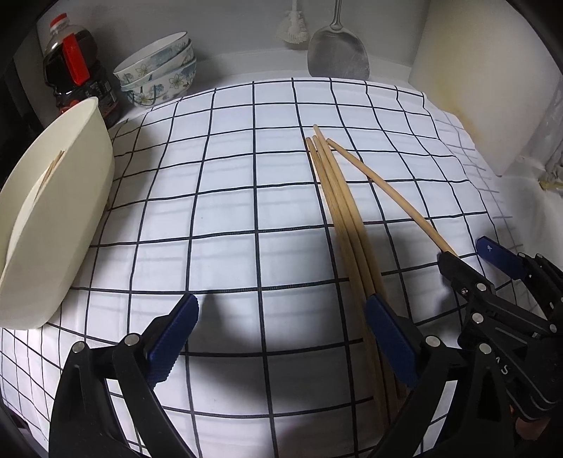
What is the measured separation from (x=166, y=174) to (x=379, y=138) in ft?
0.704

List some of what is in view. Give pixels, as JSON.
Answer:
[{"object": "cream container", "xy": [60, 218]}]

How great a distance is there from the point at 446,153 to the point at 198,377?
318 mm

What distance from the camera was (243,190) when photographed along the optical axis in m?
0.161

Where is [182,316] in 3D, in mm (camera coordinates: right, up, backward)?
(-46, -38, -89)

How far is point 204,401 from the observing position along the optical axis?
0.302 ft

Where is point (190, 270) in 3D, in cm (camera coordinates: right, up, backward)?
(-6.0, -2.3, -13.1)

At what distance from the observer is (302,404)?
0.093 m

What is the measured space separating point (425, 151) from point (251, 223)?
205 millimetres

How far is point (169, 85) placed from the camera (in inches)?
7.85

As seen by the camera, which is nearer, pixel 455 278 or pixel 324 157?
pixel 455 278

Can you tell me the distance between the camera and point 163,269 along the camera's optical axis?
0.131 metres

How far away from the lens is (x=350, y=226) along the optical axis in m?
0.142

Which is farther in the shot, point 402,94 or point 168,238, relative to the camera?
point 402,94

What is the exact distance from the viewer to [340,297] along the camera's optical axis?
0.123m

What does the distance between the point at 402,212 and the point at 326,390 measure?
13.8 cm

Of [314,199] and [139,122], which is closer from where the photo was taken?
[314,199]

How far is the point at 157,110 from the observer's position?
0.673 ft
